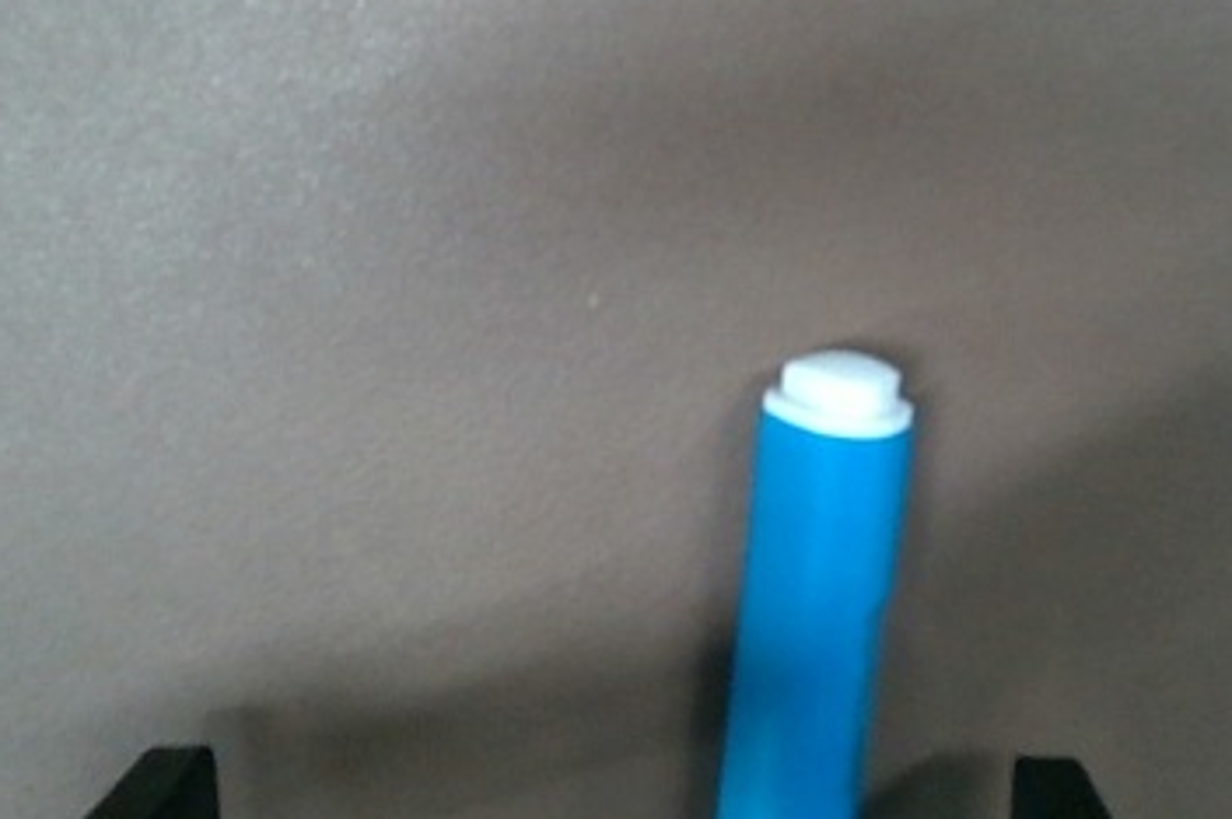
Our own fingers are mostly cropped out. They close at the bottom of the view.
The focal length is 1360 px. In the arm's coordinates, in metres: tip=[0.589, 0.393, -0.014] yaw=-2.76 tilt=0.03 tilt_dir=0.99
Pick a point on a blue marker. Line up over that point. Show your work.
Blue marker: at (813, 750)
Spot straight below the gripper: (630, 788)
Gap right in the picture ≈ 0.021 m
Gap up in the picture ≈ 0.013 m
Picture right, in the arm's axes = (cos(yaw), sin(yaw)) = (cos(-2.76), sin(-2.76)) = (-0.928, -0.372)
Picture up, in the arm's axes = (-sin(yaw), cos(yaw)) = (0.372, -0.928)
Move = gap right * picture right + gap up * picture up = 0.021 * (-0.928, -0.372) + 0.013 * (0.372, -0.928) = (-0.015, -0.020) m
New position = tip + move = (0.589, 0.393) + (-0.015, -0.020) = (0.574, 0.373) m
Length of the move = sqrt((-0.015)^2 + (-0.020)^2) = 0.025 m
Already lined up (within 0.02 m)? 0.025 >= 0.02, so no
